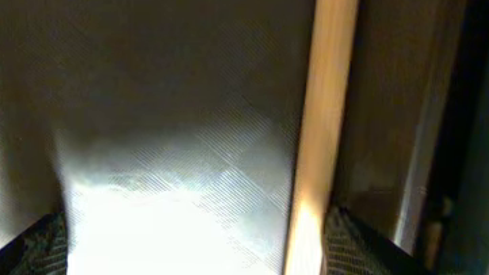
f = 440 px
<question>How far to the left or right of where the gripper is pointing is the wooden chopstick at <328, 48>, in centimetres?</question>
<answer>2.6 cm right</answer>
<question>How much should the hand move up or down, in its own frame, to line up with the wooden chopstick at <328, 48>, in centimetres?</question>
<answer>4.3 cm up</answer>
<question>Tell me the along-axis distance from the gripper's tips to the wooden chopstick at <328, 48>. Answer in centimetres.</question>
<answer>0.7 cm</answer>
